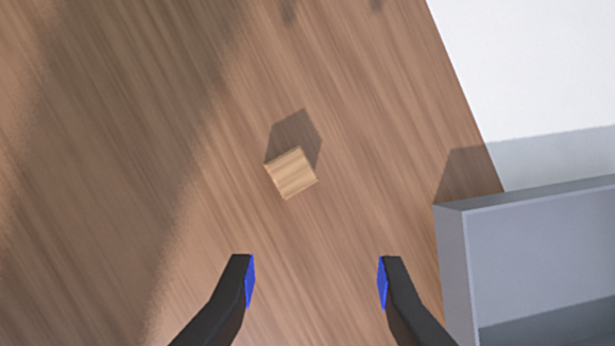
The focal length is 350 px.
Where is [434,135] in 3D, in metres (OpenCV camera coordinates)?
(0.099, -0.029, 0.270)

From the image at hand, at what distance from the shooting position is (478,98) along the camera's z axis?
0.907 feet

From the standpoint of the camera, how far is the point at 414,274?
27.1 cm

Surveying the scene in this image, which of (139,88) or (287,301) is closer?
(139,88)

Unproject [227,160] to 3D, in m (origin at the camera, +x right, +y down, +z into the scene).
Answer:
(-0.055, -0.008, 0.246)

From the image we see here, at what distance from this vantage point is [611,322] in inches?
11.78

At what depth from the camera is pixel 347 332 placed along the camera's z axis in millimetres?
264

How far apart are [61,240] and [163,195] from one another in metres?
0.068

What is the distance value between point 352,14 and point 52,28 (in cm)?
19.6

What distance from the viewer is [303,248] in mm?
257

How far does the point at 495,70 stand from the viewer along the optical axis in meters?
0.278

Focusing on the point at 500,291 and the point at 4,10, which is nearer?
the point at 4,10

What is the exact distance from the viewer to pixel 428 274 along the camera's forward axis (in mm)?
273

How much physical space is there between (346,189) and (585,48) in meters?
0.238

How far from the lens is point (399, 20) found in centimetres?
26.3

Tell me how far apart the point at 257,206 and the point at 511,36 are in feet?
0.791

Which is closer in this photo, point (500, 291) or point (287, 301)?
point (287, 301)
